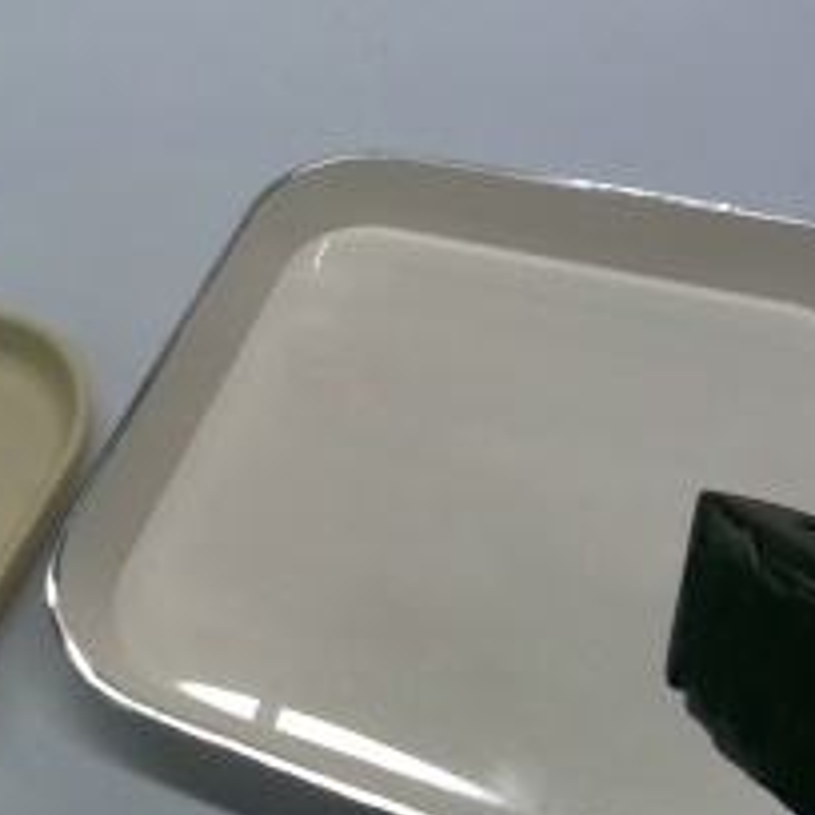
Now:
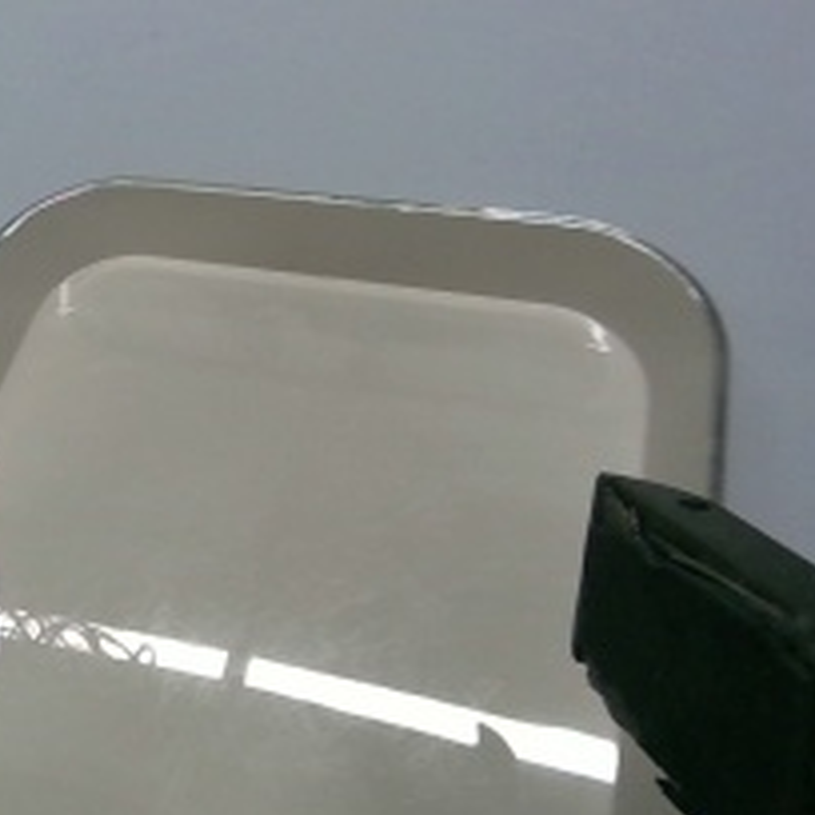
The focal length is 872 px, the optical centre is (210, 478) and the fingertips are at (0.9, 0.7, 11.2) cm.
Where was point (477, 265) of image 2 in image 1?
[720, 259]
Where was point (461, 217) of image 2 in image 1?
[715, 212]
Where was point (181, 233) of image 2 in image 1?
[427, 210]
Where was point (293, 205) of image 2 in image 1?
[547, 189]
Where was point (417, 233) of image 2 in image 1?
[667, 224]
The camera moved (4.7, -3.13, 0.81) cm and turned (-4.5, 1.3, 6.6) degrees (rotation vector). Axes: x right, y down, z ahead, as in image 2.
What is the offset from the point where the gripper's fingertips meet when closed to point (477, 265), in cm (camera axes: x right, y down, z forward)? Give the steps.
Match in image 1: (720, 259)
Lens distortion: small
Without the rotation = (720, 259) rotated by (4.5, -1.3, -6.6) degrees = (674, 131)
Shift in x = 674 - 477 = 197 px
Pixels from centre = 674 - 210 = 464 px
Depth = (focal length × move right - pixels from centre × move ahead) / shift = (872 × 4.7 - 464 × 0.81) / 197 = (4098.4 - 375.84) / 197 = 3722.56 / 197 = 18.9 cm
Right of the camera = (x - centre x) × depth / focal length = (477 - 210) × 18.9 / 872 = 5.8 cm
Down from the camera = (y - centre y) × depth / focal length = (265 - 478) × 18.9 / 872 = -4.6 cm
From the fingertips = (right, down, depth) - fingertips = (5.8, -4.6, 18.9) - (0.9, 0.7, 11.2) = (4.9, -5.3, 7.7) cm
Is that point where the fingertips would close? no
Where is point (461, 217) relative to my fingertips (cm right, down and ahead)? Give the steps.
Match in image 1: (715, 212)
Lens distortion: small
Without the rotation = (715, 212) rotated by (4.5, -1.3, -6.6) degrees = (665, 82)
Shift in x = 665 - 461 = 204 px
Pixels from centre = 665 - 210 = 455 px
Depth = (focal length × move right - pixels from centre × move ahead) / shift = (872 × 4.7 - 455 × 0.81) / 204 = (4098.4 - 368.55) / 204 = 3729.85 / 204 = 18.3 cm
Right of the camera = (x - centre x) × depth / focal length = (461 - 210) × 18.3 / 872 = 5.3 cm
Down from the camera = (y - centre y) × depth / focal length = (217 - 478) × 18.3 / 872 = -5.5 cm
From the fingertips = (right, down, depth) - fingertips = (5.3, -5.5, 18.3) - (0.9, 0.7, 11.2) = (4.4, -6.2, 7.1) cm
Is that point where the fingertips would close? no
